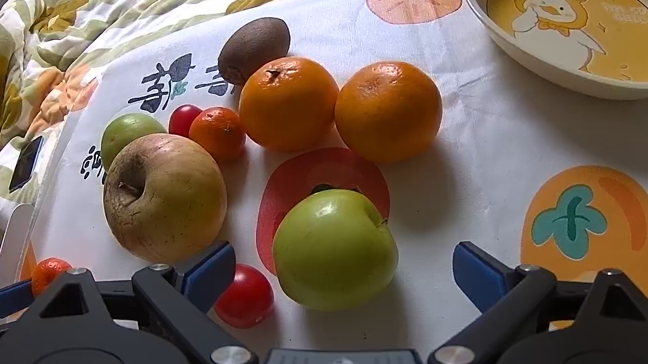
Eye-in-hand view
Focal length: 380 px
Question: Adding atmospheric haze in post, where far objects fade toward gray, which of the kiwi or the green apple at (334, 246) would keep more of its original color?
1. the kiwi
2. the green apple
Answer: 2

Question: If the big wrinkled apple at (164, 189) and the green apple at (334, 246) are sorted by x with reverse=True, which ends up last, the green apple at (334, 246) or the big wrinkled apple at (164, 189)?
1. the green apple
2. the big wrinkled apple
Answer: 2

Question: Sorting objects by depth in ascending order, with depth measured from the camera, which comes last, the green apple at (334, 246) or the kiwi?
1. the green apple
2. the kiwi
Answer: 2

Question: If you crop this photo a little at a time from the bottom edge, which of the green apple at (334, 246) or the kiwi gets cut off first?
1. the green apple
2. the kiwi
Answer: 1

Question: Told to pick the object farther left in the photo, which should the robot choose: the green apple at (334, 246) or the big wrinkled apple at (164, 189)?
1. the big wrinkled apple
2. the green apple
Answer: 1

